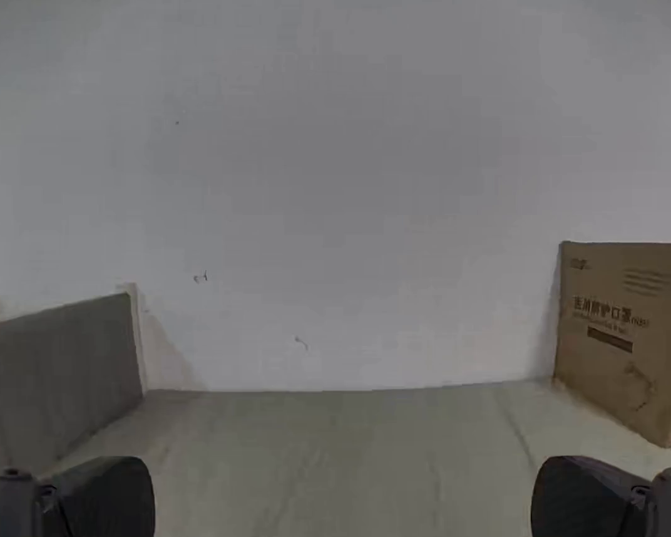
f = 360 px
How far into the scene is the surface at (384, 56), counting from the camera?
1.087 m
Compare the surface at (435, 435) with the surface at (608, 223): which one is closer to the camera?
the surface at (435, 435)
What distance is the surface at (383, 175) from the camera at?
1.115 m
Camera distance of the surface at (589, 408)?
0.819 m
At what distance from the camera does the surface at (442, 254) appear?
1.127 m
